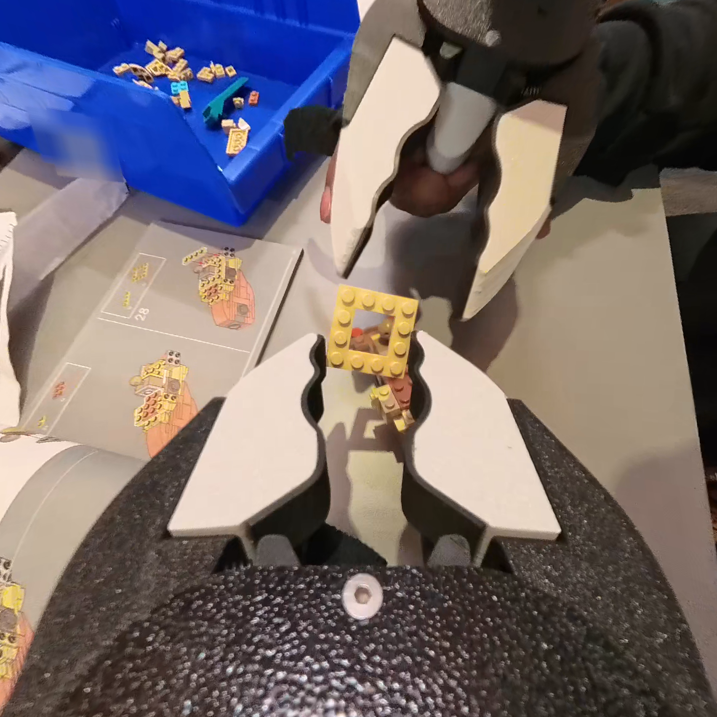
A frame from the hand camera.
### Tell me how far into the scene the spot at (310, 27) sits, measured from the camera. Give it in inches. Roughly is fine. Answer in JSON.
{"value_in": 12}

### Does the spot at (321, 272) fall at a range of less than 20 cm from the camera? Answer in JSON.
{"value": false}

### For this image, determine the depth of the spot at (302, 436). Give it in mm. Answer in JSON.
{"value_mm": 80}

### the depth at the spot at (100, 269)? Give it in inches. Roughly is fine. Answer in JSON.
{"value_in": 10}

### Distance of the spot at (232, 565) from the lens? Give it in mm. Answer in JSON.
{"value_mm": 62}

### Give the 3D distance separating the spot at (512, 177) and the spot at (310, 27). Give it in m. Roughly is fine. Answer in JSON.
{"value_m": 0.30}

